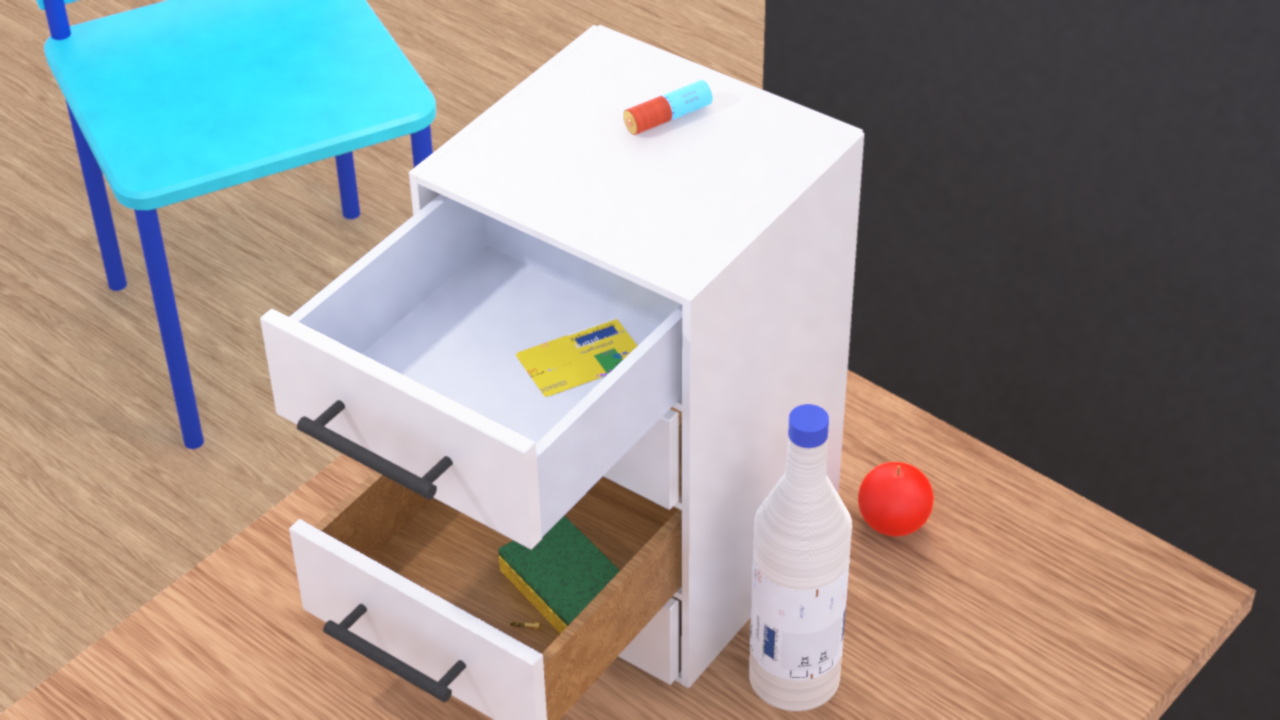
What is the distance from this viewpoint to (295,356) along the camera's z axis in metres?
1.568

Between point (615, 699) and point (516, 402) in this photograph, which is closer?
point (516, 402)

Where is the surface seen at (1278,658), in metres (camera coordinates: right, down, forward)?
(0.668, 0.312, 2.327)

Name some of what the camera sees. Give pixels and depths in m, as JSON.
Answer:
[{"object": "battery", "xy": [667, 107], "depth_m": 1.697}, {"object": "sponge", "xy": [558, 572], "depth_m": 1.760}]

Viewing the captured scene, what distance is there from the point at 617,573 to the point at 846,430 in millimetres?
392

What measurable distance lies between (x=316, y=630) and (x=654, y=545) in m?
0.357

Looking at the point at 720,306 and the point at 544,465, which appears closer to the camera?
the point at 544,465

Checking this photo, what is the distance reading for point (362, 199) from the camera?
11.625 feet

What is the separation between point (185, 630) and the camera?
190.4 centimetres

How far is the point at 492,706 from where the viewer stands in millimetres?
1677

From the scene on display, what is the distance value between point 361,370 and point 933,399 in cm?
107.9

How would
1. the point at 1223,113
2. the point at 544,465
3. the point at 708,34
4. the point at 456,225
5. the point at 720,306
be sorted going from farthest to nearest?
the point at 708,34
the point at 1223,113
the point at 456,225
the point at 720,306
the point at 544,465

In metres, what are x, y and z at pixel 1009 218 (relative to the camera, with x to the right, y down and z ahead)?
(0.372, -0.143, 2.242)

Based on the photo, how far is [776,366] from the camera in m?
1.736

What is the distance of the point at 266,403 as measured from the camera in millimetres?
3202

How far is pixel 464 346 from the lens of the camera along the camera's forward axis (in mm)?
1680

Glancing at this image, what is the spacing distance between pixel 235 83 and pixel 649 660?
1.422 meters

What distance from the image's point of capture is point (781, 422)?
1.791 meters
